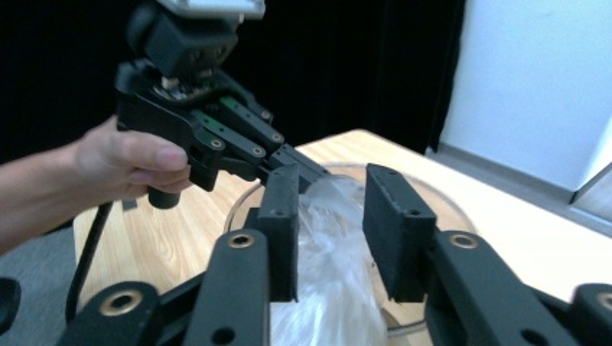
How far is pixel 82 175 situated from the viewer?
21.5cm

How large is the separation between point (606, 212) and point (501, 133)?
0.578m

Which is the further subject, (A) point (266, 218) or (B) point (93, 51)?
(B) point (93, 51)

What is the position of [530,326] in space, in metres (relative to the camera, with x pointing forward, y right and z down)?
(0.048, 0.035, 0.024)

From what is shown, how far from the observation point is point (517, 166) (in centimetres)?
167.4

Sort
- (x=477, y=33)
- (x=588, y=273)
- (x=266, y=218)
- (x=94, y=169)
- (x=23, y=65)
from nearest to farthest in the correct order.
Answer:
(x=266, y=218) < (x=94, y=169) < (x=588, y=273) < (x=23, y=65) < (x=477, y=33)

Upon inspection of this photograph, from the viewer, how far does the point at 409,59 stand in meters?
1.511

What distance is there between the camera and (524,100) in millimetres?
1532

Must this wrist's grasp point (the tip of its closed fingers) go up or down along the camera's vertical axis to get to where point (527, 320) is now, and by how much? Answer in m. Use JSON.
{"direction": "down", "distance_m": 0.017}

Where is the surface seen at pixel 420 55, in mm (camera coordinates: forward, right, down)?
(1481, 547, -555)

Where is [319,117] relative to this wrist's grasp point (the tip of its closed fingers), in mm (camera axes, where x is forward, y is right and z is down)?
(1393, 60, -270)

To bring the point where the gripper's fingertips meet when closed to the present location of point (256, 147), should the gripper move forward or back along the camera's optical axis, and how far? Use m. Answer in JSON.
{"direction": "forward", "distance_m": 0.072}

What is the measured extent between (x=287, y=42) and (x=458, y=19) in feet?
2.721

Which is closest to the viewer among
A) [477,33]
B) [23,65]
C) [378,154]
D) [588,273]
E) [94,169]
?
[94,169]

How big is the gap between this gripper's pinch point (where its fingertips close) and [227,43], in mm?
116

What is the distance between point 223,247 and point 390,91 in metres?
1.674

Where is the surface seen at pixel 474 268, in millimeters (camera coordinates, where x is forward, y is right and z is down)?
(61, 33, 19)

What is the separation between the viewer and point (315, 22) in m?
1.295

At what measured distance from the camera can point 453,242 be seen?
0.228 feet

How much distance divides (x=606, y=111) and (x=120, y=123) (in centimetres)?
183.6

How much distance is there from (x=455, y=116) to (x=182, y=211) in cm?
173.9

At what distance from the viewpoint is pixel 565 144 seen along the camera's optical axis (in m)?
1.488

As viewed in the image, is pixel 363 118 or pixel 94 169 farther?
pixel 363 118

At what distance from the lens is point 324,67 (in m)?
1.410

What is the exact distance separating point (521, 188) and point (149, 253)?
6.035ft

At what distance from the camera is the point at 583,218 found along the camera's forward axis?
143.1cm

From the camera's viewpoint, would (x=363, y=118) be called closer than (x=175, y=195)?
No
